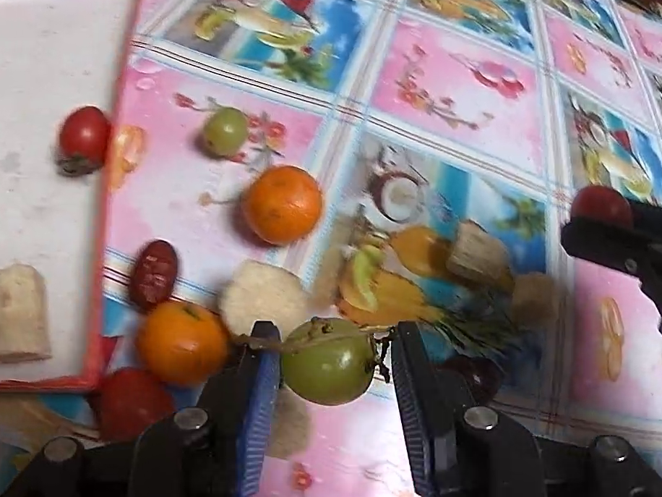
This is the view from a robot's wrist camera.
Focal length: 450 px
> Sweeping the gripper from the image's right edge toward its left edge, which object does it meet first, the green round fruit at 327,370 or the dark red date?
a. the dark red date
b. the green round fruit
b
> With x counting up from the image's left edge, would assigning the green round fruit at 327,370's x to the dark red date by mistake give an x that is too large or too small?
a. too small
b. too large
b
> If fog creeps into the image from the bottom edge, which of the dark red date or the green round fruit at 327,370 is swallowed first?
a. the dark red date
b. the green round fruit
b
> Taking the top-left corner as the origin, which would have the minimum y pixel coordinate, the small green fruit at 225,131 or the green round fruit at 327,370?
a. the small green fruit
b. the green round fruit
a
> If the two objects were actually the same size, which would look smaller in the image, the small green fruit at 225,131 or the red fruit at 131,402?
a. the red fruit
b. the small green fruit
b
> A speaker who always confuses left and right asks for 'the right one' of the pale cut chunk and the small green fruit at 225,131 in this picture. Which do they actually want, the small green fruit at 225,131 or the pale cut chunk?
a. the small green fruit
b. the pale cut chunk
b
